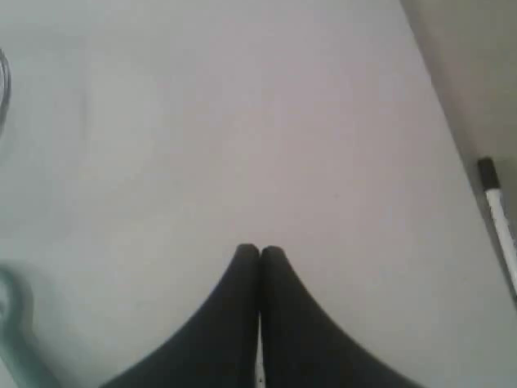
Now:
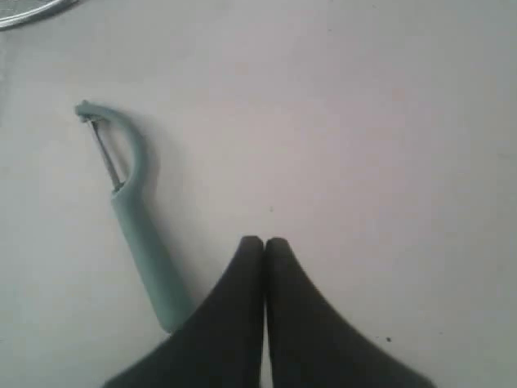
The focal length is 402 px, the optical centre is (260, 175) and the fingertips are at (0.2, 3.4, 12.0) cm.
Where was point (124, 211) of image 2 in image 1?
[3, 344]
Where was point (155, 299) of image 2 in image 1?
out of view
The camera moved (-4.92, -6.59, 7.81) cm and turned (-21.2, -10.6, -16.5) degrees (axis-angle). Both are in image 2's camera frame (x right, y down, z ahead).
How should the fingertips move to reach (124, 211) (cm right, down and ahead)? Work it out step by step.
Match in image 1: (3, 344)
Lens distortion: small
Corrected for the turn = (3, 344) rotated by (21.2, 10.6, 16.5) degrees = (95, 122)
Disparity in y = 122 - 211 = -89 px
Pixels from centre = 122 - 175 = -53 px
Depth = (focal length * move down - pixels from centre * move ahead) / disparity = (402 * (-6.59) - (-53) * 7.81) / (-89) = (-2649.18 - (-413.93)) / (-89) = -2235.25 / (-89) = 25.1 cm
Right of the camera = (x - centre x) * depth / focal length = (124 - 260) * 25.1 / 402 = -8.5 cm
Down from the camera = (y - centre y) * depth / focal length = (211 - 175) * 25.1 / 402 = 2.2 cm
Offset = (right, down, depth) - fingertips = (-8.5, 2.2, 25.1) - (0.2, 3.4, 12.0) = (-8.7, -1.2, 13.1) cm
If I closed now, would that point be between the fingertips? no
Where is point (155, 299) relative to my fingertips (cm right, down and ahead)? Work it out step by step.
Match in image 1: out of view, so can't triangulate
Depth ~ 25.3 cm
Right of the camera ~ -6.5 cm
Down from the camera ~ 7.7 cm
Offset = (right, down, depth) - fingertips = (-6.5, 7.7, 25.3) - (0.2, 3.4, 12.0) = (-6.7, 4.3, 13.3) cm
If I closed now, would that point be between the fingertips? no
